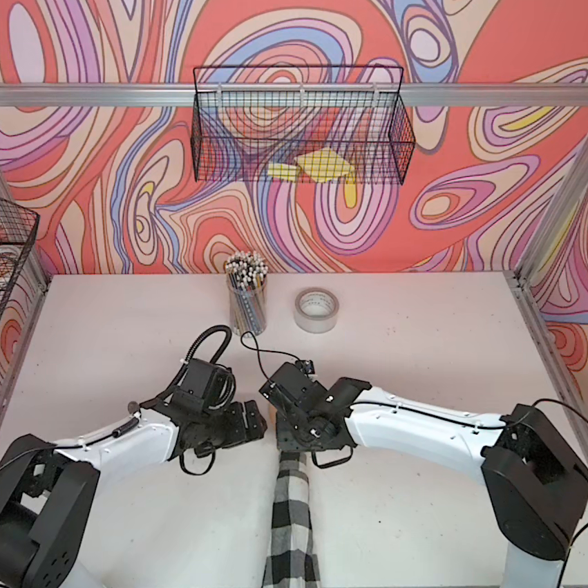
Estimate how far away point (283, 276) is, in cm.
126.4
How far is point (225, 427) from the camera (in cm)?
81.2
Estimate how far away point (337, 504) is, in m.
0.878
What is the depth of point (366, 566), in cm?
82.7
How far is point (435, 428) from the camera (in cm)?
54.4
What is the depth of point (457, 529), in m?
0.852
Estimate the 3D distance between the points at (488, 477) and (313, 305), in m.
0.728
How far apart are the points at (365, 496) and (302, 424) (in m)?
0.263
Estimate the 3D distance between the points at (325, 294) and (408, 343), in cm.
21.4
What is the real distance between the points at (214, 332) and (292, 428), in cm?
19.6
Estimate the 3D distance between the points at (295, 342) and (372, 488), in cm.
36.3
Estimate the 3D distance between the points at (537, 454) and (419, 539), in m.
0.389
